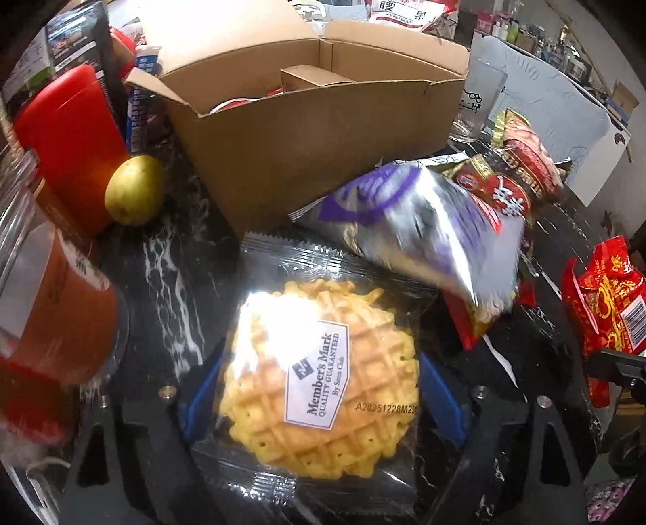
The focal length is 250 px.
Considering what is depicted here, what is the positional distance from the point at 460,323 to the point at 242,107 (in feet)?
0.467

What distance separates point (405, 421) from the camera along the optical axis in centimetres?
8.0

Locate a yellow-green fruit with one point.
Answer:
(135, 190)

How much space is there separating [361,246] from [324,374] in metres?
0.055

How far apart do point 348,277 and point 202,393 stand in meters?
0.079

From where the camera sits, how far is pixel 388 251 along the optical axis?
95 mm

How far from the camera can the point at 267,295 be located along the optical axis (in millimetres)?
104

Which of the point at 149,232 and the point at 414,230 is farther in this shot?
the point at 149,232

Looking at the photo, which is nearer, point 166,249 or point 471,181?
point 471,181

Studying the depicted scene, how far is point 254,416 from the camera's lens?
0.251 feet

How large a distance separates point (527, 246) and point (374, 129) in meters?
0.112

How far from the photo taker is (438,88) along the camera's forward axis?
130 millimetres

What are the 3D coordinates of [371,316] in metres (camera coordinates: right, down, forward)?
(0.020, 0.018, 0.100)

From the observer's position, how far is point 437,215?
82mm

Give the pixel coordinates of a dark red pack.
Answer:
[517,174]

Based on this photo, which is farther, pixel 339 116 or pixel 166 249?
pixel 166 249

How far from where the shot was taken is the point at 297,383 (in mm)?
83

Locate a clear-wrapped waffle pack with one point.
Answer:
(323, 380)

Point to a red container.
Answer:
(69, 141)

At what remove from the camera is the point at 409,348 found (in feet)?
0.314

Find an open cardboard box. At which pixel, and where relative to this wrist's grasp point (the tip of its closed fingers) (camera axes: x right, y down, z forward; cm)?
[307,133], offset (-0.7, -10.5, -1.9)

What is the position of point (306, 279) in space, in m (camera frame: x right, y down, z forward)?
(-0.007, 0.003, 0.111)
